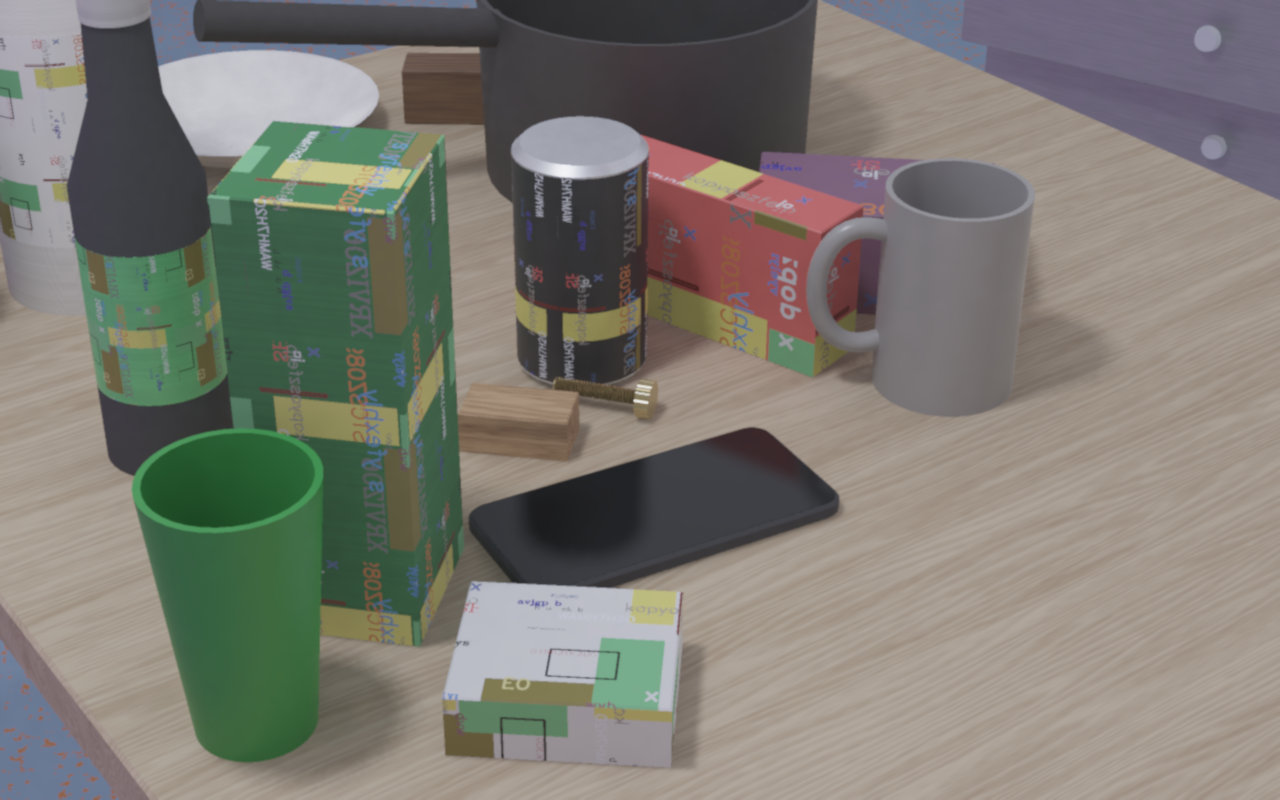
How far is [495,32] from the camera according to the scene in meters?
1.136

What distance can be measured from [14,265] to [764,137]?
0.417 m

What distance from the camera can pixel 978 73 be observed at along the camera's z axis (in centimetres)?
136.6

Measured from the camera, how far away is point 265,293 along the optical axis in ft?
2.474

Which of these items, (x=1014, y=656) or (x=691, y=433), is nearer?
(x=1014, y=656)

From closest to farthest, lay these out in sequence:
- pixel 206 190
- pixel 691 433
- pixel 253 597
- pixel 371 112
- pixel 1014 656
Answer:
pixel 253 597
pixel 1014 656
pixel 206 190
pixel 691 433
pixel 371 112

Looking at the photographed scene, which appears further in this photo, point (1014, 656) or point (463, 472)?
point (463, 472)

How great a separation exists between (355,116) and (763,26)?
0.259 meters

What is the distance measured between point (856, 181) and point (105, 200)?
16.04 inches

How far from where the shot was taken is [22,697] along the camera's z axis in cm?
180.1

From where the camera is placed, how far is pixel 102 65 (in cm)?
84.6

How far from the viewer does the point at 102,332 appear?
2.956ft

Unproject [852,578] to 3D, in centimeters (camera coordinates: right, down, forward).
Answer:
(9.2, 7.7, 87.2)

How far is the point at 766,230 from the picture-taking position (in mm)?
996

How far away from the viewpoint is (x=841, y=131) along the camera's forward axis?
128.1 centimetres

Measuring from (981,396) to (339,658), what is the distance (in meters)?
0.348

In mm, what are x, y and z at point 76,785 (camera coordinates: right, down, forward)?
(-475, 325, 1703)
